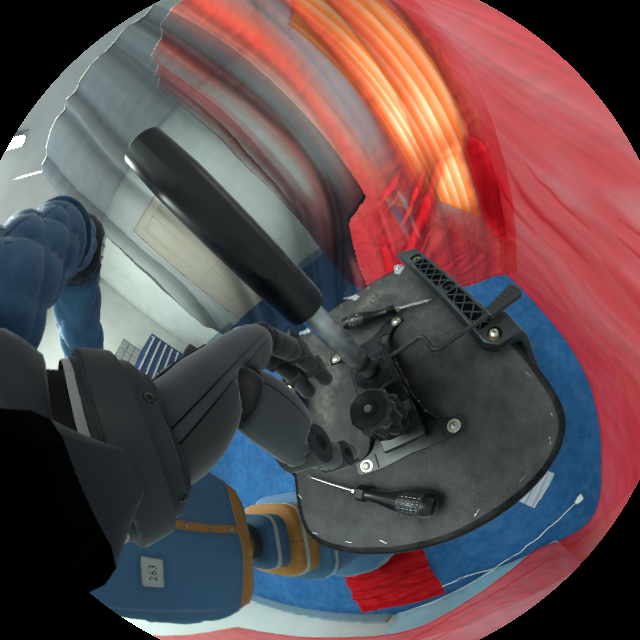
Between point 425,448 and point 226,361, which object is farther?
point 425,448

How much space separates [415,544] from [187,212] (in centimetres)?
39.6

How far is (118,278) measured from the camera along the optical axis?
2.107 m

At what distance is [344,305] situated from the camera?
0.472m

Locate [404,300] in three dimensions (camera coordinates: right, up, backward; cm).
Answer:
(15.5, 3.6, -37.5)

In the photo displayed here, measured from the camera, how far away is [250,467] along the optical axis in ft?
4.253

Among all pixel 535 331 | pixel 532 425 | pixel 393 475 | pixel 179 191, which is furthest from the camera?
pixel 535 331

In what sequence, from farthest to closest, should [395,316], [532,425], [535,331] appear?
1. [535,331]
2. [395,316]
3. [532,425]

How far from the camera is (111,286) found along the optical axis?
6.996 ft

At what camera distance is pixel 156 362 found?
77.94 inches

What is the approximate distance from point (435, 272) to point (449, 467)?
30.7 centimetres

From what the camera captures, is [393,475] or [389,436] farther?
[393,475]

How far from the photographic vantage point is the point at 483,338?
220mm

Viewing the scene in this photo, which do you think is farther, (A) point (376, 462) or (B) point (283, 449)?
(A) point (376, 462)

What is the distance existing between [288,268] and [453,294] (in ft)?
0.859

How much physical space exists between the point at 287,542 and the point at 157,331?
3342mm

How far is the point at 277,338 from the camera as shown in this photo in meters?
0.141

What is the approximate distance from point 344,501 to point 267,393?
0.270 metres

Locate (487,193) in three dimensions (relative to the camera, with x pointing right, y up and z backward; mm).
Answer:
(733, 554, -624)

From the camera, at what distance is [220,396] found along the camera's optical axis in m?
0.063

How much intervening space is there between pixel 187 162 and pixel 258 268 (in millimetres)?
101

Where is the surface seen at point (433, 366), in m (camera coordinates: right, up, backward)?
(0.161, -0.066, -0.272)

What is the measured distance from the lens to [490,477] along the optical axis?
139mm
